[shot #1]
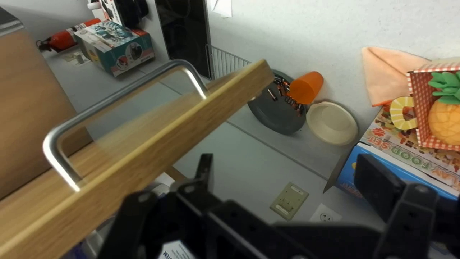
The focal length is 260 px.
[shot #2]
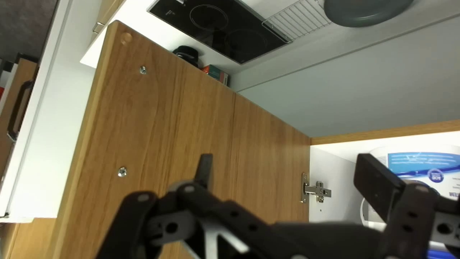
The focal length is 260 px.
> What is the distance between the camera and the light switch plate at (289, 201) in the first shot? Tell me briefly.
It's roughly 0.82m from the lens.
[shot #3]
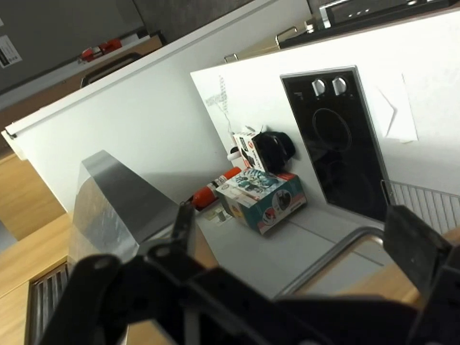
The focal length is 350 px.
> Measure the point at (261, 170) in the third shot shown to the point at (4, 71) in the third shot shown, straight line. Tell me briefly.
Around 3.13m.
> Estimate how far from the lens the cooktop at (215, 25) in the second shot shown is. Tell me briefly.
It's 1.04m away.
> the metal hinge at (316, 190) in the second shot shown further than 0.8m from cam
No
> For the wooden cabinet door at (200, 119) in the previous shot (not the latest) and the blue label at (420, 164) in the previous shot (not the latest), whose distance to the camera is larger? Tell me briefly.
I'd go with the blue label.
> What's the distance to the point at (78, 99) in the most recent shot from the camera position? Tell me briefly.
Roughly 1.53m from the viewpoint.
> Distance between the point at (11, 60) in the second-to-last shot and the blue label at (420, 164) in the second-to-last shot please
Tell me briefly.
Approximately 4.39m.
